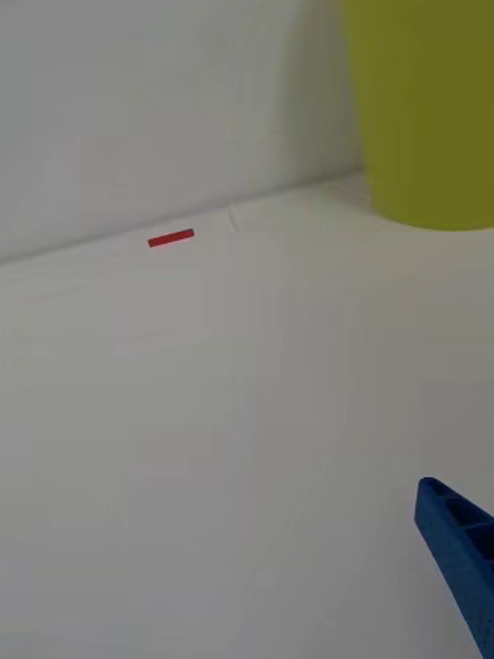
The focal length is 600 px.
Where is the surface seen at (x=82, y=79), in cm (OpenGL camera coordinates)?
(-14.6, 22.2, -51.8)

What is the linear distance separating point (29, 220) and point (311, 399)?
36.7 centimetres

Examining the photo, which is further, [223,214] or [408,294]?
[223,214]

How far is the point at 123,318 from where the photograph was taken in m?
0.477

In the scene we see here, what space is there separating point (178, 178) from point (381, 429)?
1.167ft

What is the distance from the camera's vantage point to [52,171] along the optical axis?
558 millimetres

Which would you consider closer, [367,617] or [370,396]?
[367,617]

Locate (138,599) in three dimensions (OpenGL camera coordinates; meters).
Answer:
(-0.050, -0.124, -0.269)

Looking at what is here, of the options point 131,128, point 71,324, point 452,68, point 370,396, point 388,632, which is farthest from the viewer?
point 131,128

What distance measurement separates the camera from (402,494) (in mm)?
297

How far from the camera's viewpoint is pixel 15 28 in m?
0.483

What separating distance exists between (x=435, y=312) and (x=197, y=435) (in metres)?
0.184

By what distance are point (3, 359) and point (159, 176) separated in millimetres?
240

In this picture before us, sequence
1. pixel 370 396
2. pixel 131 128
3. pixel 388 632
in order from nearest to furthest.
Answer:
pixel 388 632
pixel 370 396
pixel 131 128

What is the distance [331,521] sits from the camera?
28.9 centimetres

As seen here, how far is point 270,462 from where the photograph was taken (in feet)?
1.076

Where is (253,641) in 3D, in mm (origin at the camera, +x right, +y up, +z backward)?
(3, -128, -243)

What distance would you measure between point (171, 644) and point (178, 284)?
31.2 centimetres

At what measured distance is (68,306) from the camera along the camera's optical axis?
0.508 m

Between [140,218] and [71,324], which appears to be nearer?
[71,324]

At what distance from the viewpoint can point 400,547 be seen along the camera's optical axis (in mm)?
271

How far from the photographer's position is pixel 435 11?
395 mm

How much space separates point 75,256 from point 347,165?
0.961 ft
